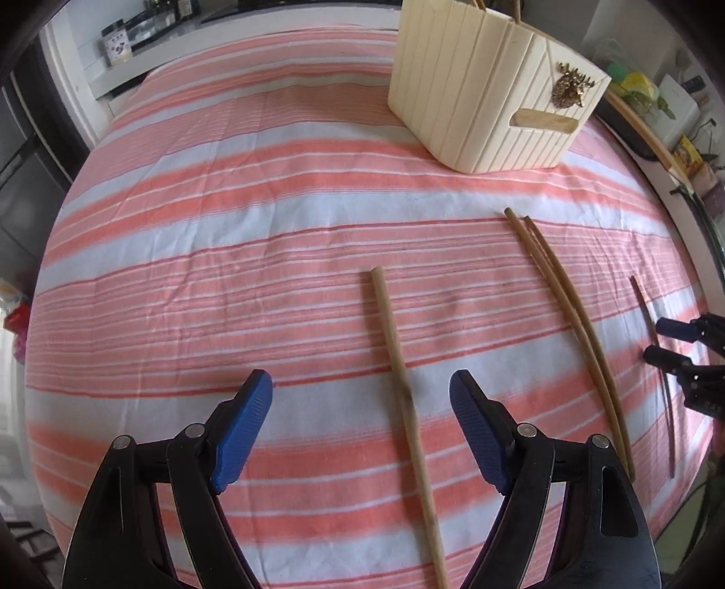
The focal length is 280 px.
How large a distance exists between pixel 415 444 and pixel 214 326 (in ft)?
0.38

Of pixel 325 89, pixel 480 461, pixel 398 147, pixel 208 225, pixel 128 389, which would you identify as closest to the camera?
pixel 480 461

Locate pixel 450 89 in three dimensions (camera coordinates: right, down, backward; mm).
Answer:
(59, -139, -139)

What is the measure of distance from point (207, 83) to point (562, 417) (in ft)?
1.55

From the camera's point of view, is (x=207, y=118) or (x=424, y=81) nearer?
(x=424, y=81)

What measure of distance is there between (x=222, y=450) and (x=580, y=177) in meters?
0.36

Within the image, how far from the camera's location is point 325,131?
189 mm

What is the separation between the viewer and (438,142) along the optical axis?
178mm

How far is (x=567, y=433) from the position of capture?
11.9 cm

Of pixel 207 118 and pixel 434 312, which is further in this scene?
pixel 207 118

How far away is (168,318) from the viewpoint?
0.13 m

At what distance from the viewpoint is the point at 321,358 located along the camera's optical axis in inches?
5.10

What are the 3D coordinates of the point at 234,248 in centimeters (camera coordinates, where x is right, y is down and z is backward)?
(-7.1, -2.9, -14.7)

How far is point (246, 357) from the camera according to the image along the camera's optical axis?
12.6 centimetres

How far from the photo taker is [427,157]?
0.19 metres

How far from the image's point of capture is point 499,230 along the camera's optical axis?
16.6 cm

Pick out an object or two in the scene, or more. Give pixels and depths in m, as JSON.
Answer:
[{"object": "cream utensil holder", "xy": [480, 91], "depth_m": 0.124}]

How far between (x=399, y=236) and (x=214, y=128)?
0.19 m
